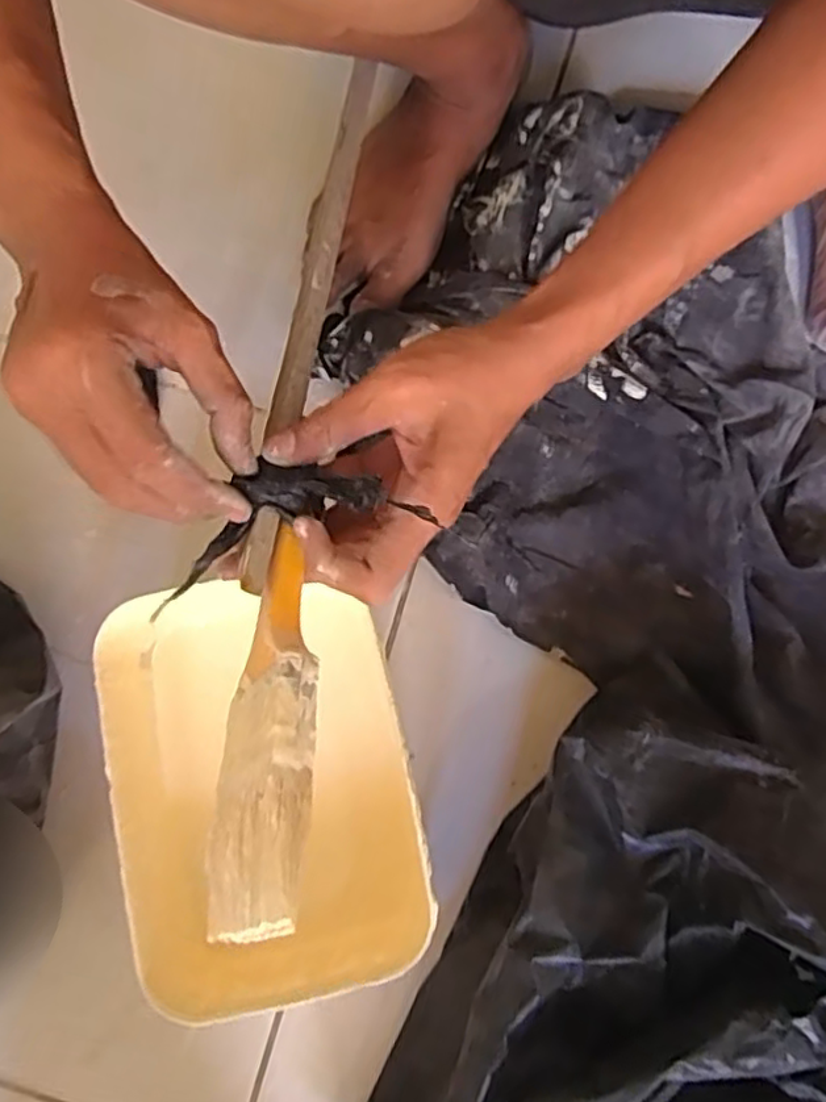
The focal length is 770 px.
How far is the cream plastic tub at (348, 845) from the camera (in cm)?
40.6
